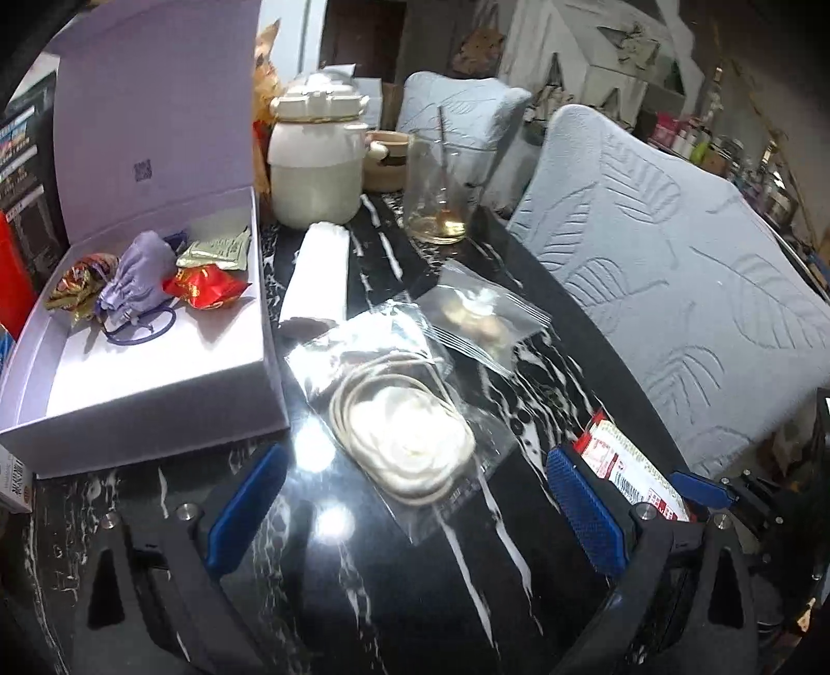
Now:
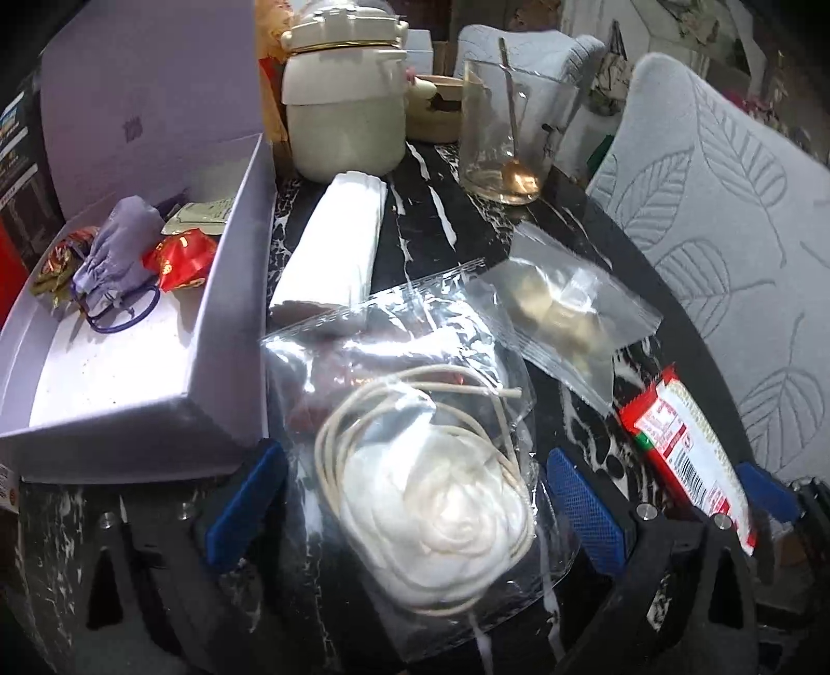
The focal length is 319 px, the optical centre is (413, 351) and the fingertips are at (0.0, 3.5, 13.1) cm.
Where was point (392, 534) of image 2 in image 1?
[386, 448]
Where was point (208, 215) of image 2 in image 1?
[211, 252]
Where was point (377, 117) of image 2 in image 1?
[343, 179]
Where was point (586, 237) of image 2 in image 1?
[502, 265]
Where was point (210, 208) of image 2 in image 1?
[212, 247]
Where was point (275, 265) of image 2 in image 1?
[271, 294]
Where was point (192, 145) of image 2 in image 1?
[192, 193]
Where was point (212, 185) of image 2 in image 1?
[209, 227]
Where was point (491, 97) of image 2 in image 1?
[429, 156]
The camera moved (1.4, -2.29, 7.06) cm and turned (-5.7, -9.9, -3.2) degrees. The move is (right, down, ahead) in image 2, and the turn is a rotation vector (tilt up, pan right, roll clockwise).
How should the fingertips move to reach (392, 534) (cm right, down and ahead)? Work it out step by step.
Same point in image 1: (386, 448)
Lens distortion: too large to triangulate
Estimated depth ≈ 7.8 cm
Right of the camera ≈ -0.6 cm
Down from the camera ≈ 5.1 cm
From the fingertips = (right, down, depth) - fingertips = (-0.6, 5.1, 7.8) - (0.0, 3.5, 13.1) = (-0.6, 1.6, -5.3) cm
If I closed now, would that point be between the fingertips? no
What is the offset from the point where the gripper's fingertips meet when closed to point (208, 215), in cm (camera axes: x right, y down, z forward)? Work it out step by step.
Same point in image 1: (211, 252)
Lens distortion: too large to triangulate
Estimated depth ≈ 16.4 cm
Right of the camera ≈ -13.5 cm
Down from the camera ≈ -9.0 cm
From the fingertips = (right, down, depth) - fingertips = (-13.5, -9.0, 16.4) - (0.0, 3.5, 13.1) = (-13.5, -12.5, 3.3) cm
If I closed now, would that point be between the fingertips? no
